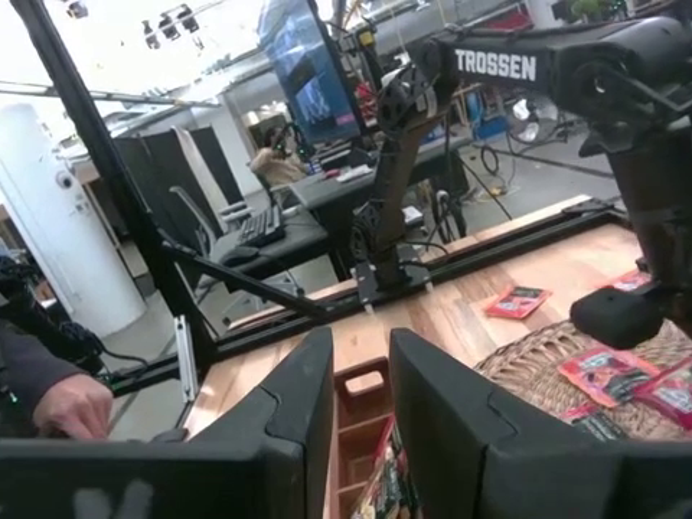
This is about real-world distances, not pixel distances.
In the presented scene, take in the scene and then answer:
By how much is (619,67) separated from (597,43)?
0.86 inches

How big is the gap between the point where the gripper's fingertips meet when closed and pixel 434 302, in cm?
65.3

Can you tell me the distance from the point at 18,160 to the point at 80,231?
68.7cm

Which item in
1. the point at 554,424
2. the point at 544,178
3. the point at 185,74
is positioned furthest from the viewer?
the point at 185,74

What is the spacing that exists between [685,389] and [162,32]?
5091 mm

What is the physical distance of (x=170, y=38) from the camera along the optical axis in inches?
176.04

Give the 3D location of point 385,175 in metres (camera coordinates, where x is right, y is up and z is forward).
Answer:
(0.054, 0.117, 0.655)

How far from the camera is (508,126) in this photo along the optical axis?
5.17m

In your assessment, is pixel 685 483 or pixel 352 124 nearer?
pixel 685 483

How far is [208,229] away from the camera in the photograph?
336.0 centimetres

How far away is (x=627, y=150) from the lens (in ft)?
1.13

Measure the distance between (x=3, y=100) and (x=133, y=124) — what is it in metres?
1.22

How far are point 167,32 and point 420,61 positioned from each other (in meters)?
4.79

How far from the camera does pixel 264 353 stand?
795mm

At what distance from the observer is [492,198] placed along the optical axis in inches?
147.96

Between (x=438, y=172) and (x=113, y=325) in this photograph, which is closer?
(x=438, y=172)

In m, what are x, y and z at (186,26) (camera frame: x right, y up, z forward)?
(-1.561, 2.277, 4.473)

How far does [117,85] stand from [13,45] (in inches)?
42.97

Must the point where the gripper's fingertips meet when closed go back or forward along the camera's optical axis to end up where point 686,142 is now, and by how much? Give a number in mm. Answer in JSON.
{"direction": "forward", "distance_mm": 214}

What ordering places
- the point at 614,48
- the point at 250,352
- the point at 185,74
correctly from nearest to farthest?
1. the point at 614,48
2. the point at 250,352
3. the point at 185,74

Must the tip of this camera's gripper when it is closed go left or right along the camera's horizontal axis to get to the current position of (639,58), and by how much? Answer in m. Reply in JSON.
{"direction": "right", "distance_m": 0.191}

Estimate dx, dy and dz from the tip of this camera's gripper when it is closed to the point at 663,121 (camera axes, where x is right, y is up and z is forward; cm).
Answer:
(20.2, 10.8, 20.6)

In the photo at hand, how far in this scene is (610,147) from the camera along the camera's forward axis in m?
0.35

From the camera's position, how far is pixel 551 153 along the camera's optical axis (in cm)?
440.5

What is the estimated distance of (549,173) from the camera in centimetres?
395.2

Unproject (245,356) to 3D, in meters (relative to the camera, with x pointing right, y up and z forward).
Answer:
(-0.176, -0.171, 0.809)

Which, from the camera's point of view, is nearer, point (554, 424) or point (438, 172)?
point (554, 424)
